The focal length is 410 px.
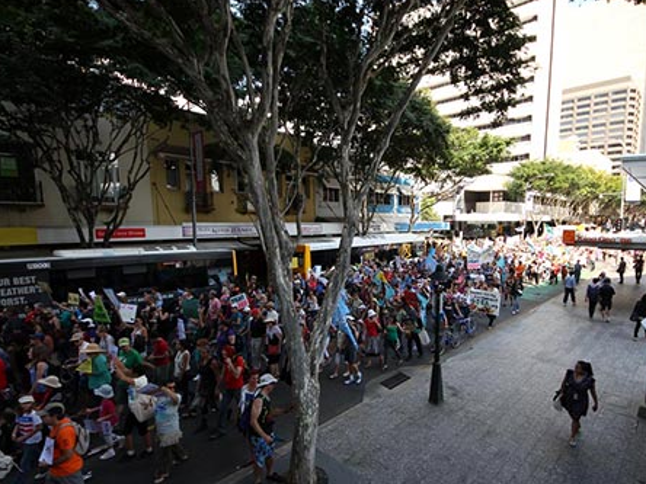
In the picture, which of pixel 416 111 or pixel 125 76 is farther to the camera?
pixel 416 111

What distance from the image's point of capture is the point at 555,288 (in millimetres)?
21096

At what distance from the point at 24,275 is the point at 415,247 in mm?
25374

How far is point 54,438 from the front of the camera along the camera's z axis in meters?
5.60

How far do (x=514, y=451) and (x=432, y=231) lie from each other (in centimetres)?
4147

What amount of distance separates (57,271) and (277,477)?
12.7 metres

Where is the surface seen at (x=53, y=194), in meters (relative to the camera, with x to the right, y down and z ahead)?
(-12.14, -2.13, 20.71)

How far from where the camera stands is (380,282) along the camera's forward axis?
55.3 ft

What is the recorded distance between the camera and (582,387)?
22.4ft

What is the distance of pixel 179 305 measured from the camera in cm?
1398

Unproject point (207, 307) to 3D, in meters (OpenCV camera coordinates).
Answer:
(-3.71, 2.20, 14.01)

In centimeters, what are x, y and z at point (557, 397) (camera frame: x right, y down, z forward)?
(455, 301, 716)

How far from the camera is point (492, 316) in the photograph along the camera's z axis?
14782mm

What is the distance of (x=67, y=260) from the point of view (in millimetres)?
14970

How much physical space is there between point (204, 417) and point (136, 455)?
1.30 m

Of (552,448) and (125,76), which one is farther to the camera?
(125,76)

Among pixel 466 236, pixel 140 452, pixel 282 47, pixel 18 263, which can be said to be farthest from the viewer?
pixel 466 236

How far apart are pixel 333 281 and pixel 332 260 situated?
59.8 ft

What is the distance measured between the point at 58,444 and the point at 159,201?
19302 millimetres

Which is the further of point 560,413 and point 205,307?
point 205,307

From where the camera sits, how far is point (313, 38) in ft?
30.5

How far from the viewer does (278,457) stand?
23.9ft

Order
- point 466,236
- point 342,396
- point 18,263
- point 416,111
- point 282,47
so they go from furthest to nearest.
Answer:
point 466,236, point 416,111, point 18,263, point 342,396, point 282,47
